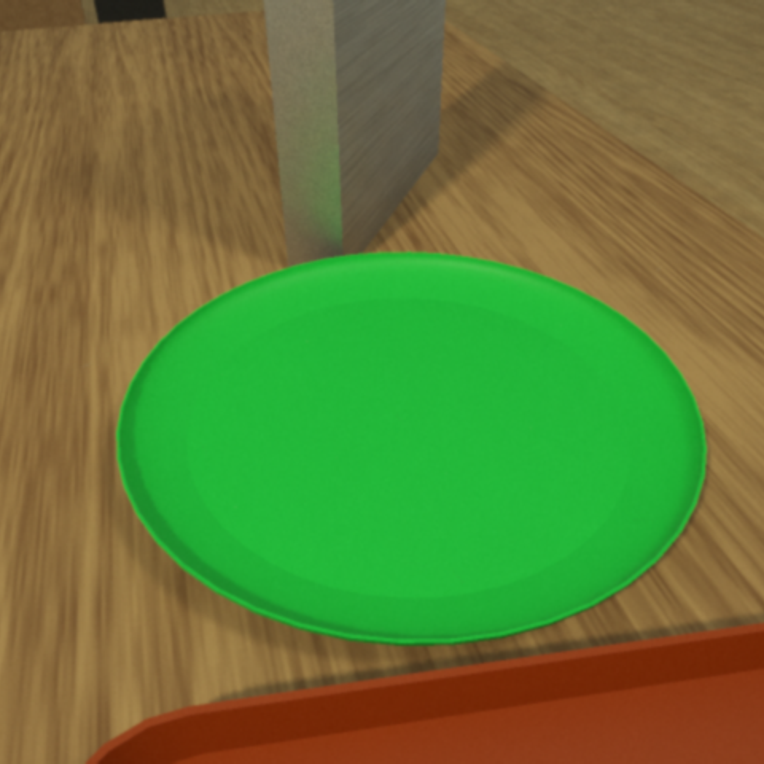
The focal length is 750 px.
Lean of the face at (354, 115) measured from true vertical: 0°
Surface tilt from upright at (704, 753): 90°
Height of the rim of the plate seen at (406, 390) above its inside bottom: 0.5 inches
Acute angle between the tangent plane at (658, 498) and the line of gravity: 70°
